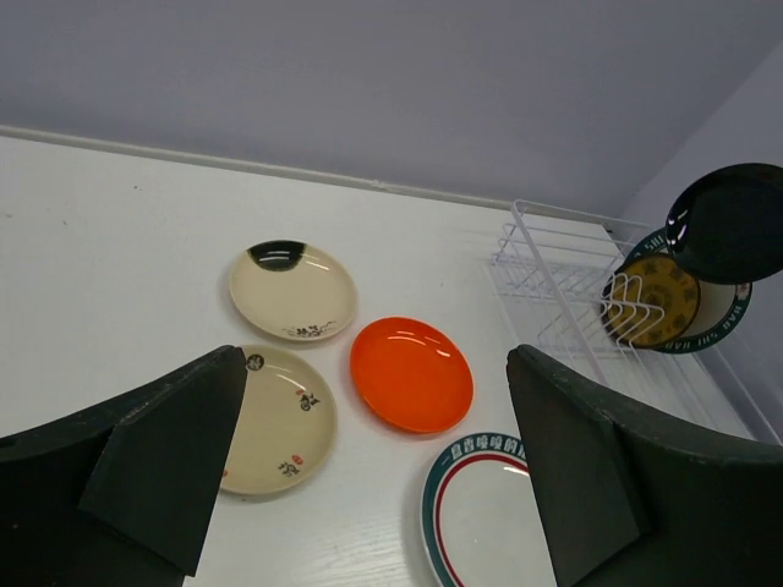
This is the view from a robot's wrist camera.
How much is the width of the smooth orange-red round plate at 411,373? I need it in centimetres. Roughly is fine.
15 cm.

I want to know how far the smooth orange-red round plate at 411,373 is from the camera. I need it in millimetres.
551 mm.

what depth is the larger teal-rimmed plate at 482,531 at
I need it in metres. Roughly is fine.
0.46 m.

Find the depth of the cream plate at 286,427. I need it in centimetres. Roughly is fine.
46 cm.

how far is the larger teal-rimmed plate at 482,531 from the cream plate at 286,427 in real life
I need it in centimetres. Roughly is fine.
22 cm.

